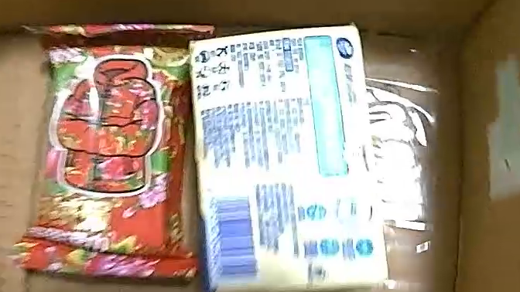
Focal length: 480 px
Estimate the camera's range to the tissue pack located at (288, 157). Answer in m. 0.144
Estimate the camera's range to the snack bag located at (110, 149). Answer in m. 0.193
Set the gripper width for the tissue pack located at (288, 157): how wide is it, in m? 0.054
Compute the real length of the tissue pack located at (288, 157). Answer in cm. 8.2
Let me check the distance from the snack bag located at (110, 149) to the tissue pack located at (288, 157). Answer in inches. 3.4
